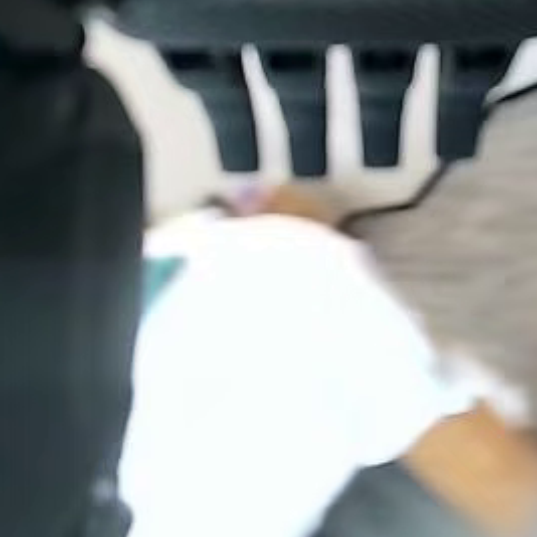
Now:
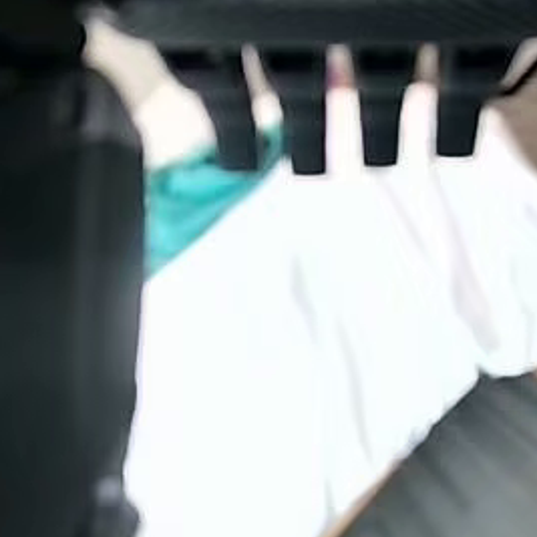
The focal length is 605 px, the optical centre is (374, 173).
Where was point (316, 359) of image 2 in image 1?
[210, 464]
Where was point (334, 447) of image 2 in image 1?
out of view
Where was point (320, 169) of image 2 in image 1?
on the gripper
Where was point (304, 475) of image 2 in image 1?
out of view
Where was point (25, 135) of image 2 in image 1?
on the gripper
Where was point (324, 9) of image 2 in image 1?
on the gripper
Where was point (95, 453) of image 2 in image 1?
on the gripper
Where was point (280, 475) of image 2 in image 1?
out of view
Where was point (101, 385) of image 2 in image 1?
on the gripper
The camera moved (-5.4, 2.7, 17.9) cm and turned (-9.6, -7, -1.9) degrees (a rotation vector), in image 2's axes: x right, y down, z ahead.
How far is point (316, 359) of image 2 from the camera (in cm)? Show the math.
Match in image 1: (210, 464)
Lens distortion: small
With the camera's turn undone = (210, 464) rotated by (9.6, 7, 1.9) degrees = (288, 338)
Disparity in x = 288 - 316 = -28 px
Pixels from centre = 288 - 374 = -86 px
Depth = (focal length * move right - pixels from centre * move ahead) / disparity = (605 * (-5.4) - (-86) * 17.9) / (-28) = (-3267 - (-1539.4)) / (-28) = -1727.6 / (-28) = 61.7 cm
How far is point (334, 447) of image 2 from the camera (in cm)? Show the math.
Match in image 1: out of view, so can't triangulate
Estimated depth ~ 61.8 cm
